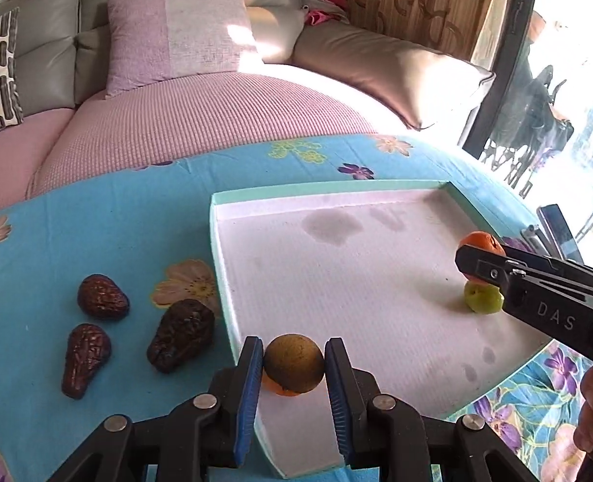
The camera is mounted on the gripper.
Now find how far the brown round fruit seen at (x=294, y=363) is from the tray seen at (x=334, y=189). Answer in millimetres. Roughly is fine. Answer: 220 millimetres
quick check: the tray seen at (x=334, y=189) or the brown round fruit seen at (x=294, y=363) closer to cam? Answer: the brown round fruit
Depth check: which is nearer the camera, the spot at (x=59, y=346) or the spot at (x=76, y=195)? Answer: the spot at (x=59, y=346)
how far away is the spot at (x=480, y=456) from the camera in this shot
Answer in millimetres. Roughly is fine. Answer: 48 millimetres
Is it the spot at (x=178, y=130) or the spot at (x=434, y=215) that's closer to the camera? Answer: the spot at (x=434, y=215)
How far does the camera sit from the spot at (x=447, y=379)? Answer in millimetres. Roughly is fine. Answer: 191 millimetres
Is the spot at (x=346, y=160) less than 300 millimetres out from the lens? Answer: no
